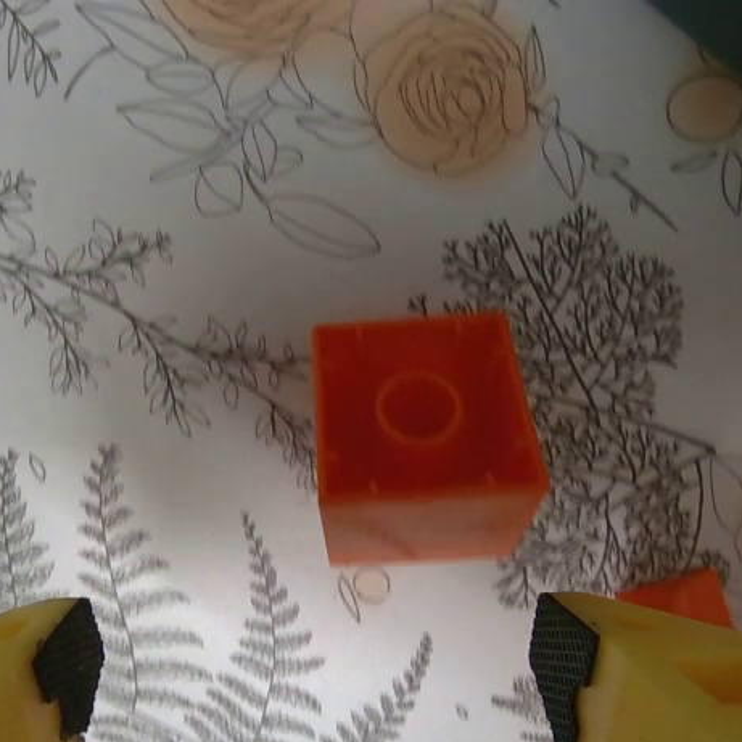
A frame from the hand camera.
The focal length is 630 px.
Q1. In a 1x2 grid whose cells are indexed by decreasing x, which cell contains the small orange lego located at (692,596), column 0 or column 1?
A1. Column 0.

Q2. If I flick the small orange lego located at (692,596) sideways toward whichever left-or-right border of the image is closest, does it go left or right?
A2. Right.

